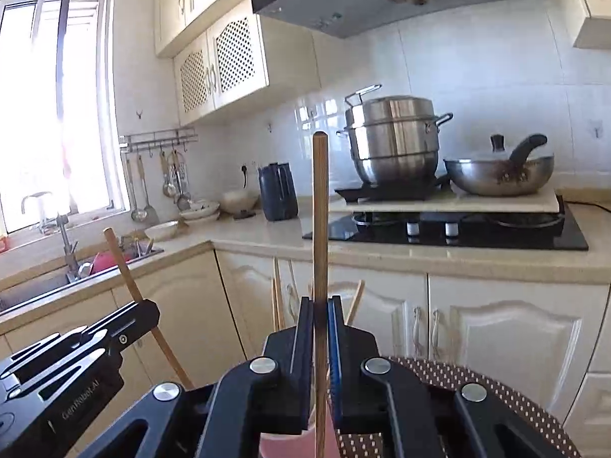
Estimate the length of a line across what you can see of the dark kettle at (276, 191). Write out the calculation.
Real size ~ 14.1 cm
Edge pixels: (260, 194), (294, 189)
Size in the image = sqrt((294 - 260)**2 + (194 - 189)**2) = 34 px
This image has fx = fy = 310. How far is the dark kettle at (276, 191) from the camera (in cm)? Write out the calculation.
Depth = focal length * real size / size in the image = 310 * 14.1 / 34 = 128.6 cm
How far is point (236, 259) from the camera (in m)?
1.06
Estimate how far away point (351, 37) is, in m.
1.16
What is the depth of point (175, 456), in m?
0.05
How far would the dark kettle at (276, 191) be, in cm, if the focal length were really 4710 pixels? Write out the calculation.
Depth = focal length * real size / size in the image = 4710 * 14.1 / 34 = 1953.3 cm
